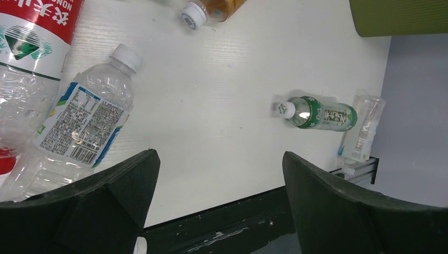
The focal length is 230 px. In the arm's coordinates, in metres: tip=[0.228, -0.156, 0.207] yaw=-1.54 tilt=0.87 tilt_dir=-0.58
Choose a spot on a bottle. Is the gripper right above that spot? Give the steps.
Bottle: at (78, 130)
Going straight down, the gripper lands at: (143, 115)
Offset right in the image ≈ -0.077 m
Offset up in the image ≈ -0.001 m
Image right, in the arm's axes = (cos(yaw), sin(yaw)) = (cos(-1.54), sin(-1.54)) = (0.031, -1.000)
Image up, in the arm's axes = (-sin(yaw), cos(yaw)) = (1.000, 0.031)
Move = offset right × image right + offset up × image up = -0.077 × (0.031, -1.000) + (-0.001) × (1.000, 0.031) = (-0.003, 0.077) m
New position = tip + move = (0.228, -0.156) + (-0.003, 0.077) = (0.225, -0.079) m
Distance to move = √((-0.003)² + 0.077²) = 0.077 m
Lined up (within 0.02 m)? 0.077 ≥ 0.02, so no
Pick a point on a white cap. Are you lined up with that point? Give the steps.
White cap: at (125, 55)
Going straight down, the gripper lands at: (143, 115)
Offset right in the image ≈ -0.025 m
Offset up in the image ≈ 0.074 m
Image right, in the arm's axes = (cos(yaw), sin(yaw)) = (cos(-1.54), sin(-1.54)) = (0.031, -1.000)
Image up, in the arm's axes = (-sin(yaw), cos(yaw)) = (1.000, 0.031)
Move = offset right × image right + offset up × image up = -0.025 × (0.031, -1.000) + 0.074 × (1.000, 0.031) = (0.073, 0.027) m
New position = tip + move = (0.228, -0.156) + (0.073, 0.027) = (0.301, -0.129) m
Distance to move = √(0.073² + 0.027²) = 0.078 m
Lined up (within 0.02 m)? 0.078 ≥ 0.02, so no
